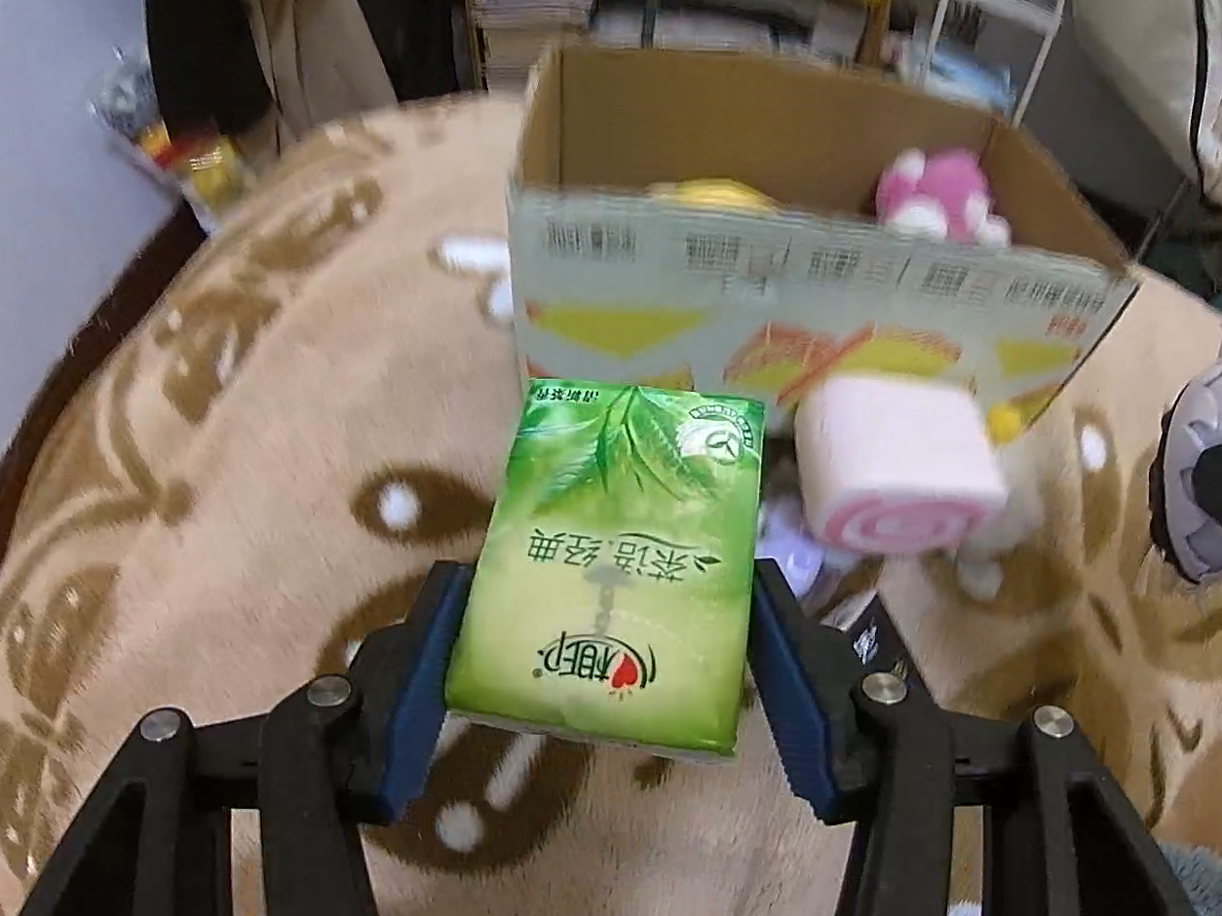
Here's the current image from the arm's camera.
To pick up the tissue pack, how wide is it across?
about 5.0 centimetres

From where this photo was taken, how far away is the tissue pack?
about 10.5 centimetres

